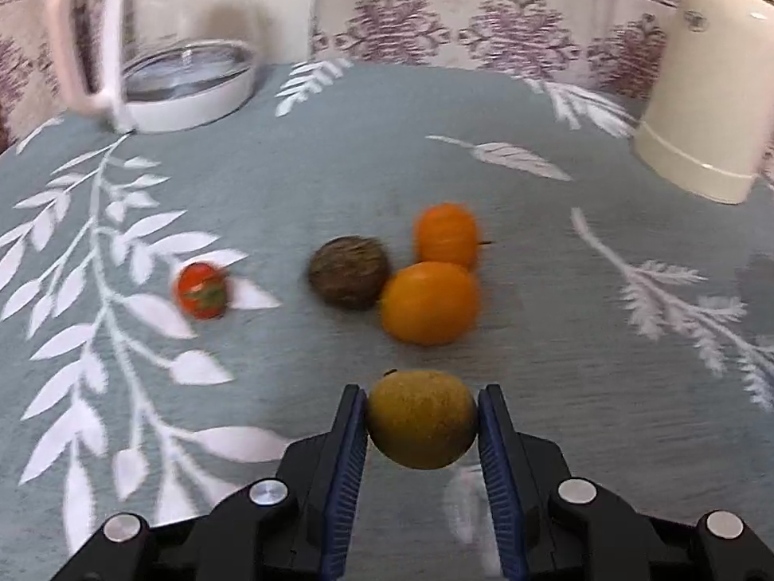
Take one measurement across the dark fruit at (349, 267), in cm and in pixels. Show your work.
Physical span: about 3.5 cm
Opposite edges: (344, 308), (353, 236)
Span in pixels = sqrt((353 - 344)^2 + (308 - 236)^2) = 73 px
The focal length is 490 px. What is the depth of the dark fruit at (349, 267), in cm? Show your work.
Depth = focal length * physical span / span in pixels = 490 * 3.5 / 73 = 23.5 cm
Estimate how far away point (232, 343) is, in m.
0.205
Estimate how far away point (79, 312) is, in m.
0.204
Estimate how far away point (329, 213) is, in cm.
28.3
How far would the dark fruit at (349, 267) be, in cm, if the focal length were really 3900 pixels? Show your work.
Depth = focal length * physical span / span in pixels = 3900 * 3.5 / 73 = 187.0 cm
